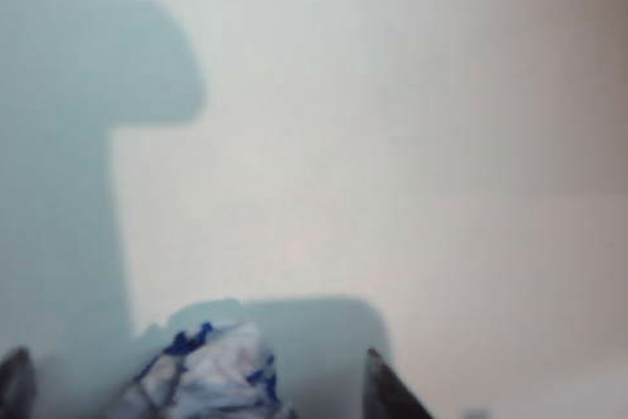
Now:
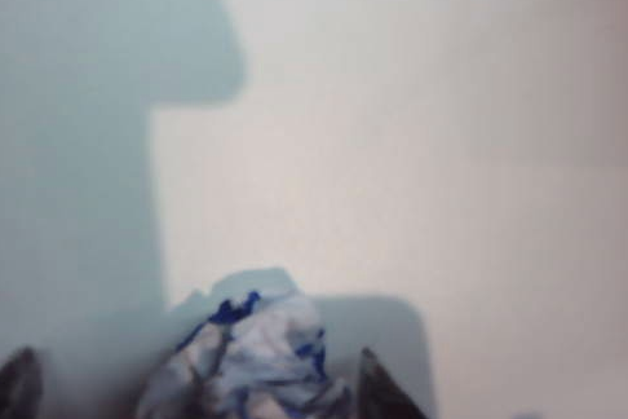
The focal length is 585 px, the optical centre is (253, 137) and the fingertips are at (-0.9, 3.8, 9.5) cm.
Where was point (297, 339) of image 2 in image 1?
[247, 367]
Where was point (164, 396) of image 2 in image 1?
out of view
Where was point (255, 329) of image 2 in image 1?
[207, 359]
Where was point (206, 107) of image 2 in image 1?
[166, 131]
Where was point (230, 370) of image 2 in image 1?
[184, 399]
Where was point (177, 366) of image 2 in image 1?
[134, 398]
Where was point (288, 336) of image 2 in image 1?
[239, 365]
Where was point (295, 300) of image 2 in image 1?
[245, 330]
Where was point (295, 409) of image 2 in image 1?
out of view
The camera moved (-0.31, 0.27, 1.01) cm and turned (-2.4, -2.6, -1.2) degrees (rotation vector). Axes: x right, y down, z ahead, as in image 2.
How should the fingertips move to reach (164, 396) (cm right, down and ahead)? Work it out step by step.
Match in image 1: out of view, so can't triangulate
Depth ≈ 9.6 cm
Right of the camera = (x − centre x) × depth / focal length = (164 − 253) × 9.6 / 585 = -1.5 cm
Down from the camera = (y − centre y) × depth / focal length = (396 − 137) × 9.6 / 585 = 4.3 cm
Offset = (right, down, depth) − fingertips = (-1.5, 4.3, 9.6) − (-0.9, 3.8, 9.5) = (-0.6, 0.5, 0.1) cm
Between the fingers? yes
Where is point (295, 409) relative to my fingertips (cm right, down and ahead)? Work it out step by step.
Match in image 1: out of view, so can't triangulate
Depth ≈ 8.8 cm
Right of the camera = (x − centre x) × depth / focal length = (295 − 253) × 8.8 / 585 = 0.6 cm
Down from the camera = (y − centre y) × depth / focal length = (409 − 137) × 8.8 / 585 = 4.1 cm
Offset = (right, down, depth) − fingertips = (0.6, 4.1, 8.8) − (-0.9, 3.8, 9.5) = (1.5, 0.3, -0.7) cm
Between the fingers? yes
